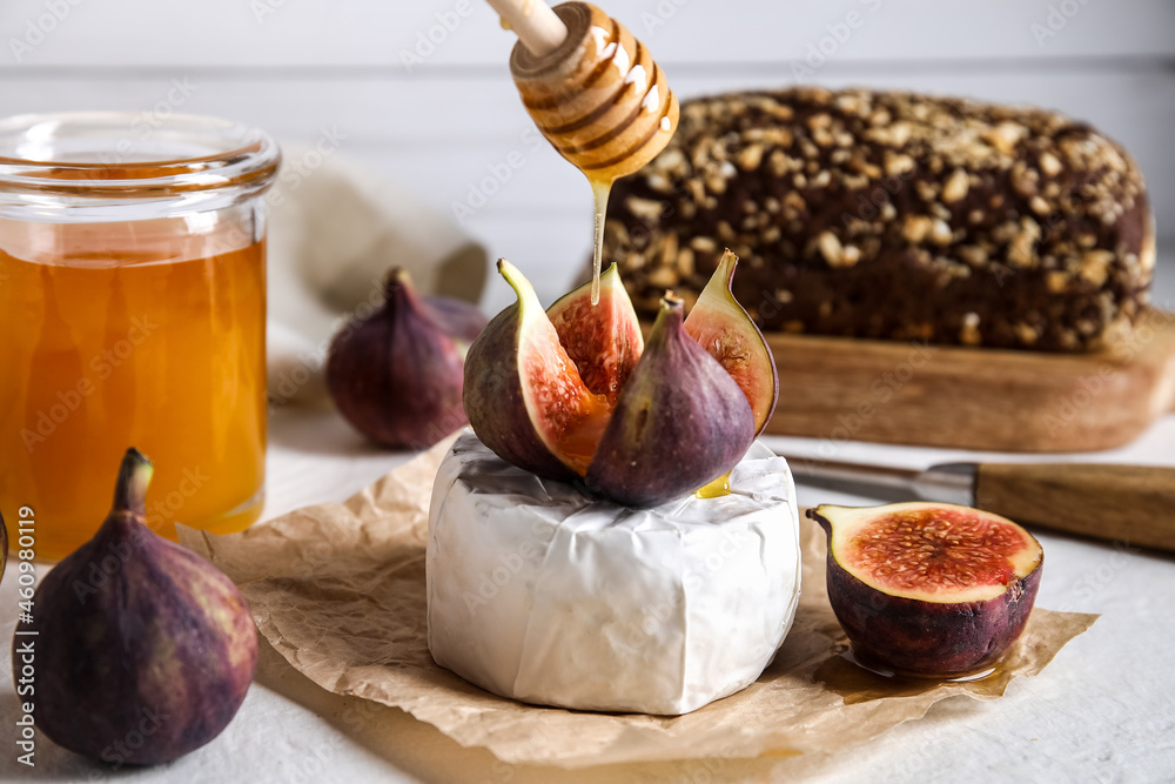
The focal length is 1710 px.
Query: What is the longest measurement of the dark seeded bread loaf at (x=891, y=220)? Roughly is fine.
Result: 182 mm
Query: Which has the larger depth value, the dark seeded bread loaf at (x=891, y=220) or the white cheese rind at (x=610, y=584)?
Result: the dark seeded bread loaf
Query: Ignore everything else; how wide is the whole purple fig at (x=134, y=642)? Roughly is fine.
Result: 48 mm
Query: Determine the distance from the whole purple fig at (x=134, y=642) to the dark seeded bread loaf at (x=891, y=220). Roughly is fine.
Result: 326 mm
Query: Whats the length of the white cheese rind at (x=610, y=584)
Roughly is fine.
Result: 80 mm
